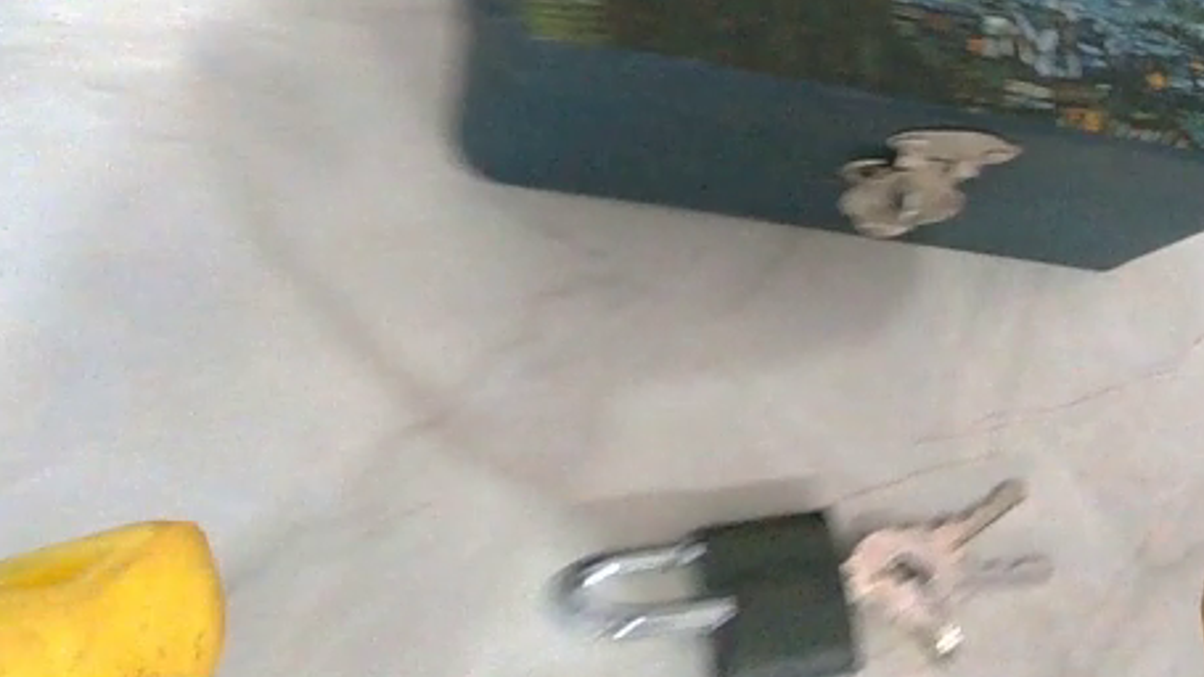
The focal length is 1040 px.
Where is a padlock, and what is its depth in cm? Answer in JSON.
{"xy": [774, 606], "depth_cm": 19.6}
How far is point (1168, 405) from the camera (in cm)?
24.9
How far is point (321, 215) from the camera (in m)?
0.21
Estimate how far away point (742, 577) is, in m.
0.20
